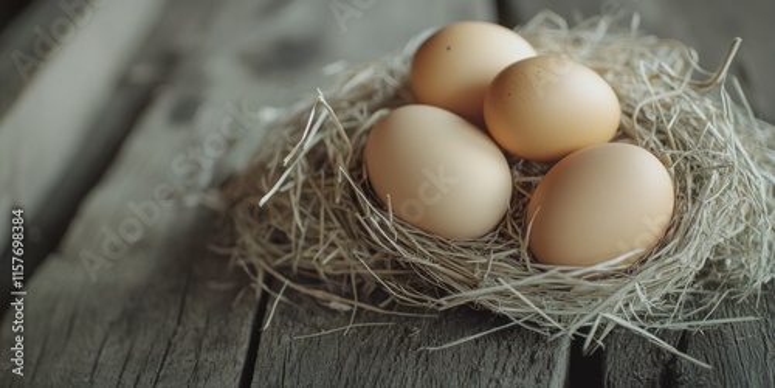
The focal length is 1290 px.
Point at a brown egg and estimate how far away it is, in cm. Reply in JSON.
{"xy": [437, 171], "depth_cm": 44.8}
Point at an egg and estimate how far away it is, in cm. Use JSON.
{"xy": [600, 207], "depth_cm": 43.3}
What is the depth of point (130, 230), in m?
0.53
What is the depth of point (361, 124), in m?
0.51
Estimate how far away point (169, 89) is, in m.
0.62
